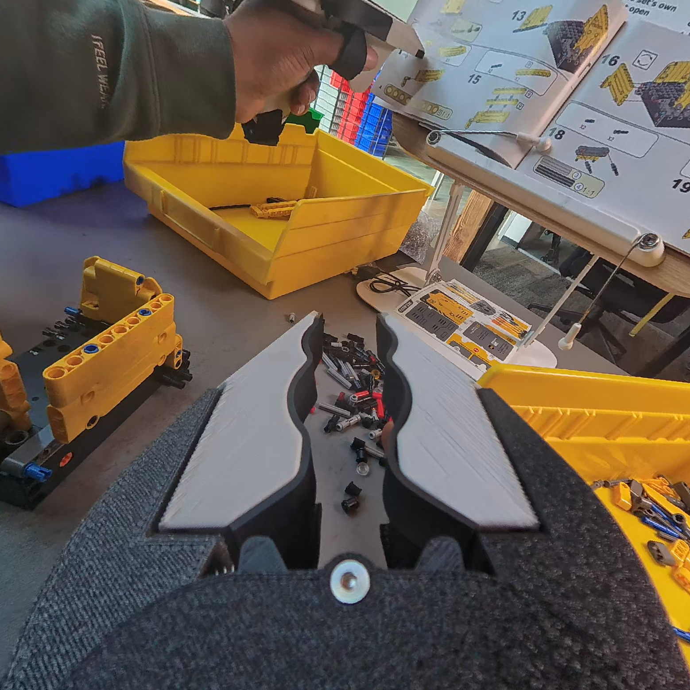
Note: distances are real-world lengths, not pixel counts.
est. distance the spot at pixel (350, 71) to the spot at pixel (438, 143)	0.09 m
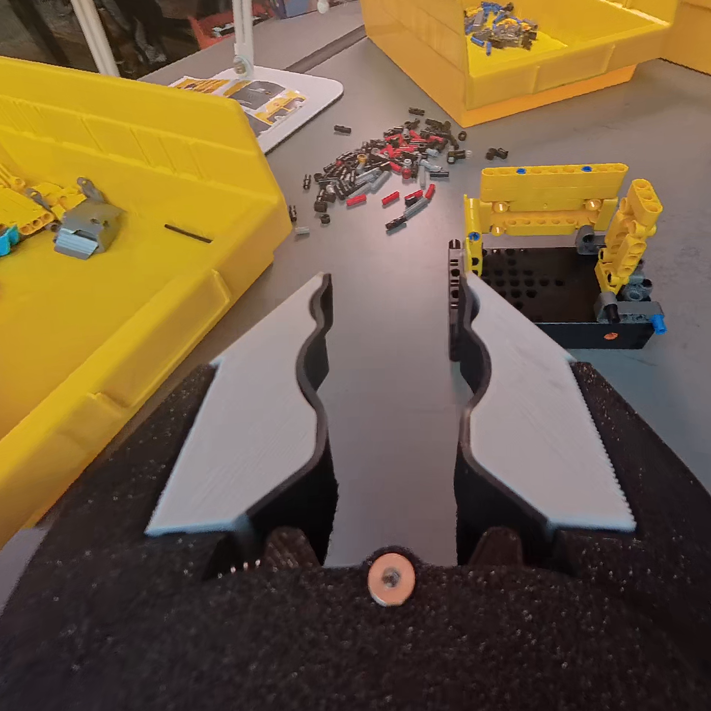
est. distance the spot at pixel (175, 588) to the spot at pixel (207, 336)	0.21 m
